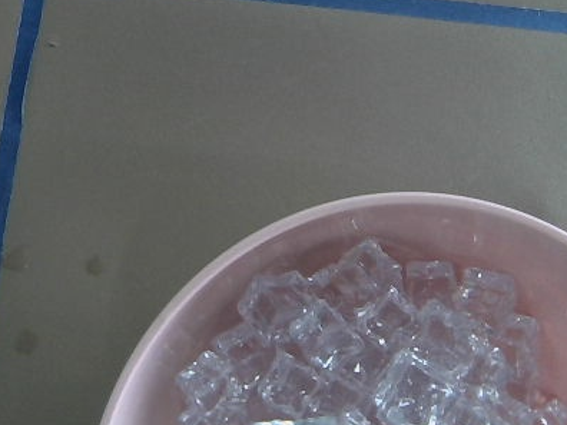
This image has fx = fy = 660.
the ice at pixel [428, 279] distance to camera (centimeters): 26.6
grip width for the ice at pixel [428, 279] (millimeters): 19
